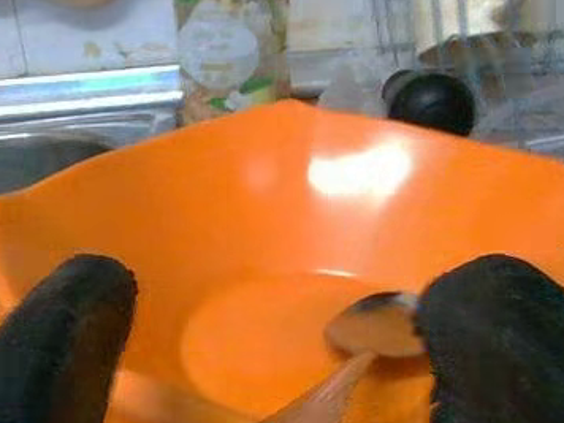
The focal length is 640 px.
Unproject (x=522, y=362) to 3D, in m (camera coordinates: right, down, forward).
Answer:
(0.027, 0.017, 0.074)

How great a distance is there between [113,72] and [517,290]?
503 mm

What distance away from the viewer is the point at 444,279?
0.326ft

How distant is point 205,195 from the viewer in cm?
26.2

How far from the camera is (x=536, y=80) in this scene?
46.8cm

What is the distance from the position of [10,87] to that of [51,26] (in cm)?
6.4

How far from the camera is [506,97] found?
1.439 feet

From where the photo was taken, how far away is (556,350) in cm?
7.4

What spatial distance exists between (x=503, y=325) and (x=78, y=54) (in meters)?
0.522

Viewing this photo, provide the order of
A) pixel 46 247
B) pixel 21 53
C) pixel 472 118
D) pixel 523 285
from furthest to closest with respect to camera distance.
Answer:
pixel 21 53 > pixel 472 118 > pixel 46 247 > pixel 523 285

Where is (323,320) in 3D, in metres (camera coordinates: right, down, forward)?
(0.015, 0.040, 0.237)

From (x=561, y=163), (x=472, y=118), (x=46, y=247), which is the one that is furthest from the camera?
(x=472, y=118)

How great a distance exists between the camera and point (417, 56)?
1.561ft

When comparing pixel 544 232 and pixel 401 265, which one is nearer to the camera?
pixel 544 232

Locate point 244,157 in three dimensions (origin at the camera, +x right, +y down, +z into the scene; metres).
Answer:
(-0.017, -0.023, 0.273)

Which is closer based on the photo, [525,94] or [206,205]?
[206,205]

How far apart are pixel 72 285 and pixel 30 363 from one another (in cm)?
2.1

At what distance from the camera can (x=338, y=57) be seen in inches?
21.28

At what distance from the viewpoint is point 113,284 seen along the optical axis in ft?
0.314

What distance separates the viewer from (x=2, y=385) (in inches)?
2.53

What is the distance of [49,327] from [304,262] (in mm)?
193

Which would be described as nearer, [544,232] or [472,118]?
[544,232]

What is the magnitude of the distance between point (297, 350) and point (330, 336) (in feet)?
0.041
